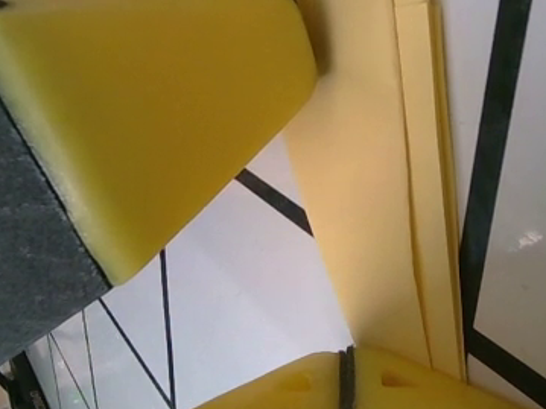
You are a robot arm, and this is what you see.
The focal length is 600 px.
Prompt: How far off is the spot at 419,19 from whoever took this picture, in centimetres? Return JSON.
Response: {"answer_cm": 6.8}

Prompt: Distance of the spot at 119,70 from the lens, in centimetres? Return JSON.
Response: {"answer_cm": 6.4}

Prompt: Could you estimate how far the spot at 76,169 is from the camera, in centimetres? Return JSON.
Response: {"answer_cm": 6.4}

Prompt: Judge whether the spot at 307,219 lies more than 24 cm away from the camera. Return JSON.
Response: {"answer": false}

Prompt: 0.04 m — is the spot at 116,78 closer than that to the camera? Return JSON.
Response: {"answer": false}

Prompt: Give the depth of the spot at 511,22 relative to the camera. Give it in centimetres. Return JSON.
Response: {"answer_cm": 5.9}

